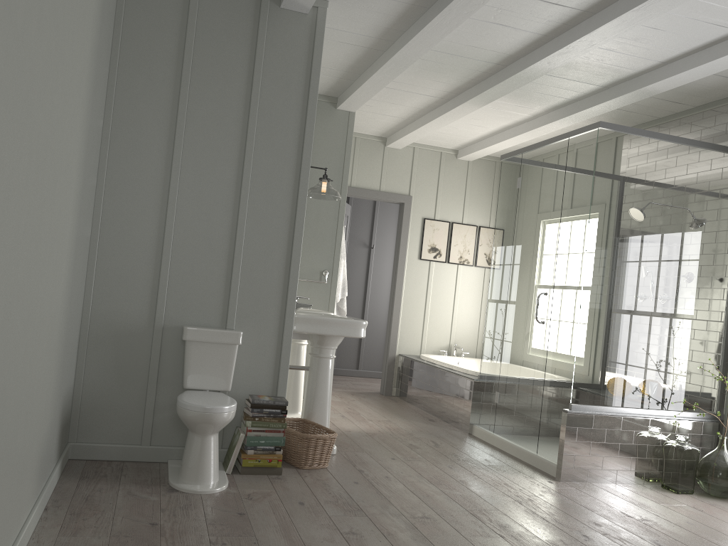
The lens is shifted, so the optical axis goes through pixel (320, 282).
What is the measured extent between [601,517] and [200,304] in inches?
98.2

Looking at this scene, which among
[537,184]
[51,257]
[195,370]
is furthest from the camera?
[537,184]

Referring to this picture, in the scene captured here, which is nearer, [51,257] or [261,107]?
[51,257]

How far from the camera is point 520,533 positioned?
119 inches

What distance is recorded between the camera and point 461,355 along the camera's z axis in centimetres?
700

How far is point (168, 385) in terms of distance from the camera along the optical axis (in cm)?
355

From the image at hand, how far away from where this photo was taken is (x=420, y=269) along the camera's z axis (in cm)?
693

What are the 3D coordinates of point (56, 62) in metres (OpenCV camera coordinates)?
(-0.83, -0.70, 1.98)

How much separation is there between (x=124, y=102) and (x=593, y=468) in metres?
3.67

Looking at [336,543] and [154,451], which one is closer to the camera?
[336,543]

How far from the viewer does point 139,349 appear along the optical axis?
3.51 m

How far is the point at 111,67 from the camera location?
3.45 m

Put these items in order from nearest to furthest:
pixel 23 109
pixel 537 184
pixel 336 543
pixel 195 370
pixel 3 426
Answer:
pixel 23 109
pixel 3 426
pixel 336 543
pixel 195 370
pixel 537 184

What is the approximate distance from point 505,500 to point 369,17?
2.98 meters

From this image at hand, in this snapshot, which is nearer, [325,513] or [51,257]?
[51,257]

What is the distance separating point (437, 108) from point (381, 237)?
9.24ft

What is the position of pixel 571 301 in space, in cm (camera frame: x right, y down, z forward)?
(168, 12, 421)

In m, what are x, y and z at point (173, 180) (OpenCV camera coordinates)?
(-0.82, -0.57, 3.54)

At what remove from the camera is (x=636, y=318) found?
422cm

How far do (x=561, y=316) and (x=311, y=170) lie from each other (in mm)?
2462

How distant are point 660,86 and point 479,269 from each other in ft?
10.2

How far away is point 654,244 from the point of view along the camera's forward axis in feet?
13.9

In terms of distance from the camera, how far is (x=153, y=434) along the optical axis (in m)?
3.54
